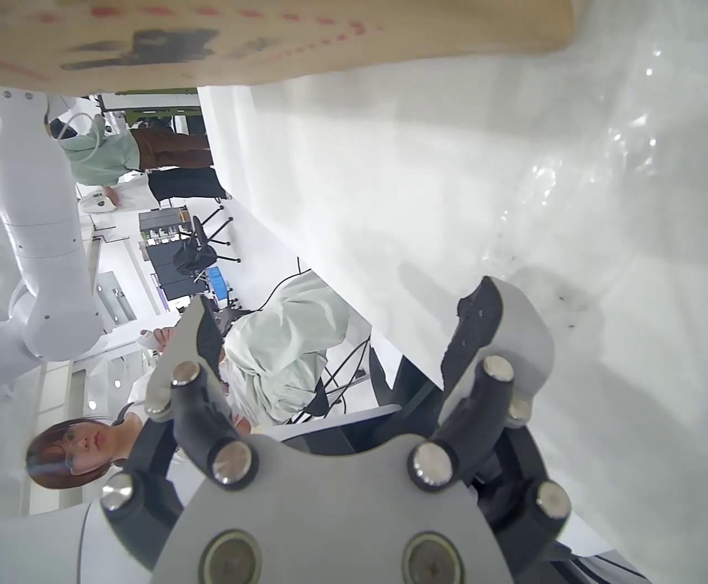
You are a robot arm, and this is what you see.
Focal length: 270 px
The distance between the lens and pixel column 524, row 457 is 6.9 centimeters.
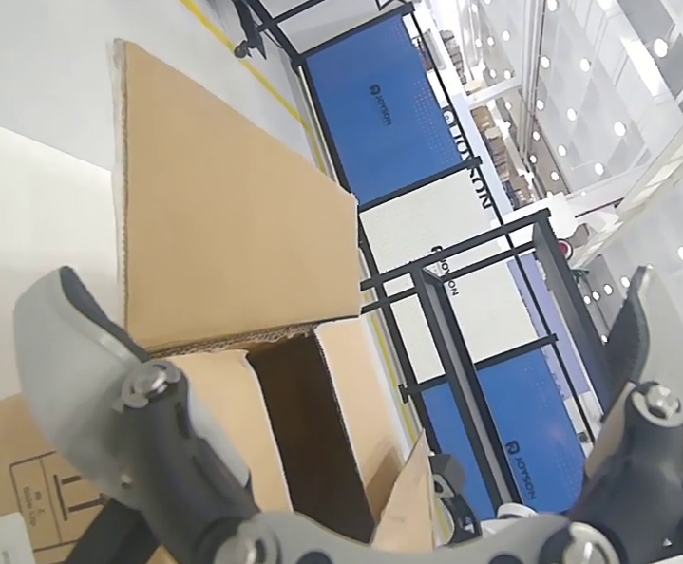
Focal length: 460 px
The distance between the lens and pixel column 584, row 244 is 563.9 centimeters.
